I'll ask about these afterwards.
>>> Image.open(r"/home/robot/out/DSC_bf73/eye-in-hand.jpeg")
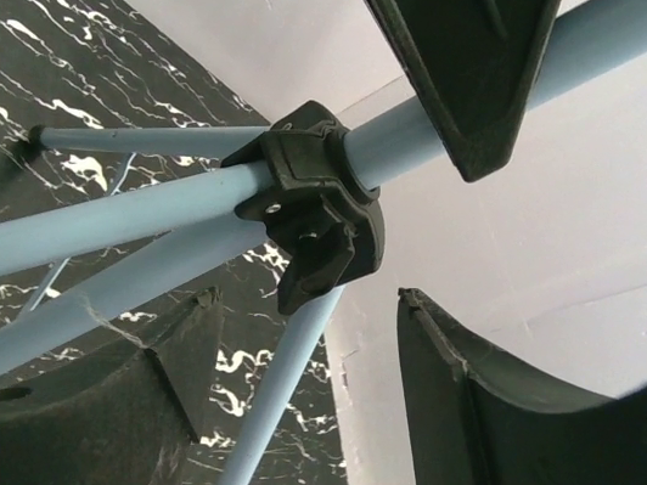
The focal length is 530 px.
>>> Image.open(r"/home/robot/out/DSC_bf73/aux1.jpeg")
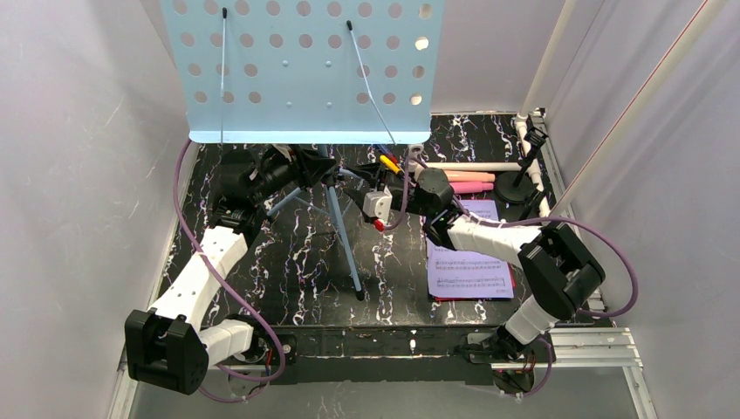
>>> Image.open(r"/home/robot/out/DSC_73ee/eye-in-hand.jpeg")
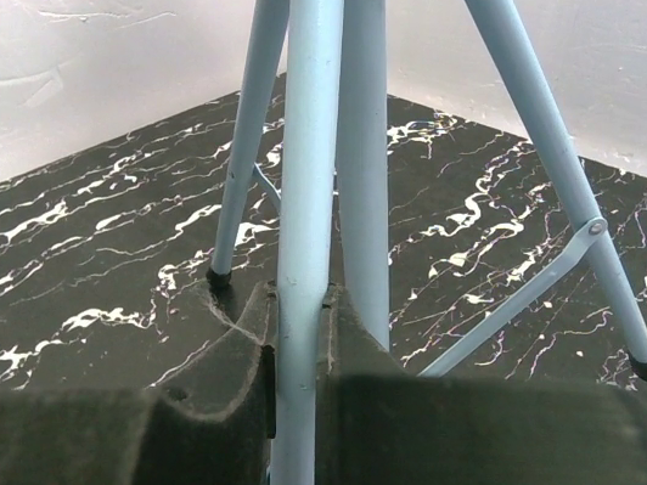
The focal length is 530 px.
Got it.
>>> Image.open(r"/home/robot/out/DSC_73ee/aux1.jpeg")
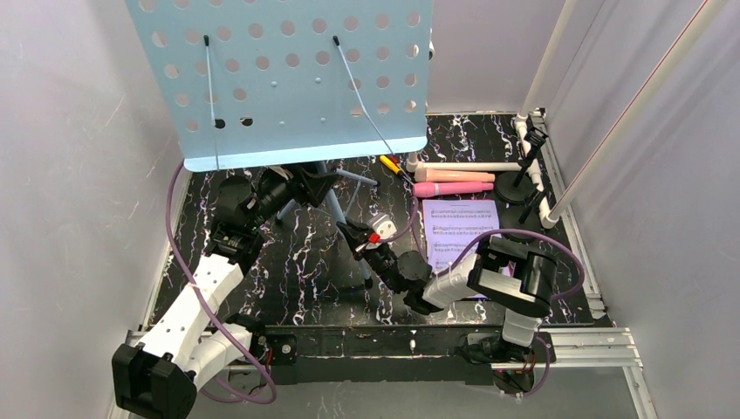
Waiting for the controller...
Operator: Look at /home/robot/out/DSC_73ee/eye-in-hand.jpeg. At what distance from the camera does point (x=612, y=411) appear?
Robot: Along the camera's viewing axis, point (x=612, y=411) is 32 millimeters out.
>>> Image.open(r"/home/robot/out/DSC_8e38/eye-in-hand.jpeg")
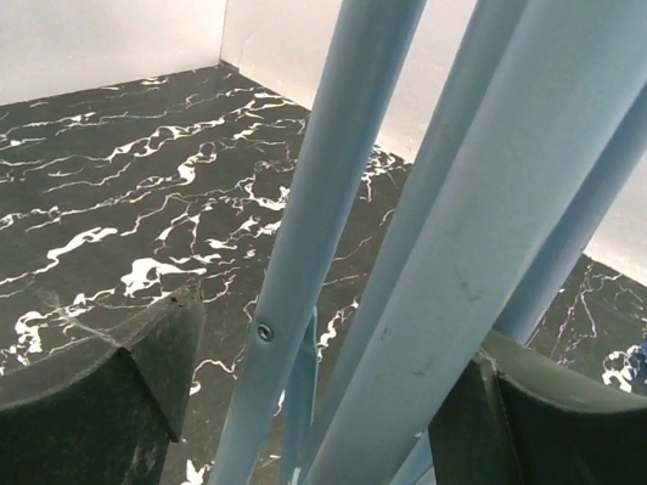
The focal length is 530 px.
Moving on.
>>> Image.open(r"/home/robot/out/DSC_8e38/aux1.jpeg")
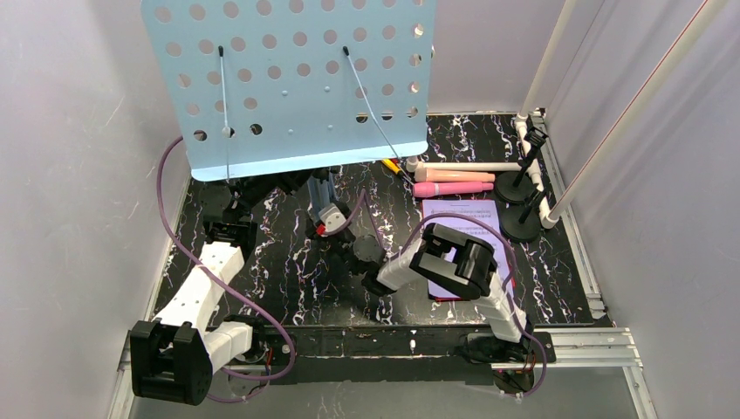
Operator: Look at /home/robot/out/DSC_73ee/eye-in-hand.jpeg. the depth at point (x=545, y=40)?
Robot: The camera is separated from point (x=545, y=40) by 587 millimeters.
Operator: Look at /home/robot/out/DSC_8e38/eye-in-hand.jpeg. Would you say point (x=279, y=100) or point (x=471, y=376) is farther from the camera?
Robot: For point (x=279, y=100) versus point (x=471, y=376), the deeper object is point (x=279, y=100).
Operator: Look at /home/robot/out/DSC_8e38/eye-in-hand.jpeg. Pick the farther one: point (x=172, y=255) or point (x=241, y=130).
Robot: Of the two, point (x=172, y=255) and point (x=241, y=130), the farther is point (x=241, y=130).
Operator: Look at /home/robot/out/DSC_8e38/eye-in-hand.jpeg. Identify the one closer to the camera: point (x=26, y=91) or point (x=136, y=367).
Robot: Of point (x=26, y=91) and point (x=136, y=367), nearest the camera position is point (x=136, y=367).
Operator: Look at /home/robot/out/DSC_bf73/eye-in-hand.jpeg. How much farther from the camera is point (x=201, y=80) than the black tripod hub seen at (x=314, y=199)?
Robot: The depth gap between the black tripod hub seen at (x=314, y=199) and the farther point (x=201, y=80) is 520 millimeters.
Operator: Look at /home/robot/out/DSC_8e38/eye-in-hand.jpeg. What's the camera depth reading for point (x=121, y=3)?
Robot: Point (x=121, y=3) lies at roughly 567 millimeters from the camera.
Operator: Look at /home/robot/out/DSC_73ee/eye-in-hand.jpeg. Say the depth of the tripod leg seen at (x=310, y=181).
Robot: From where the picture was taken, the tripod leg seen at (x=310, y=181) is about 128 millimeters away.
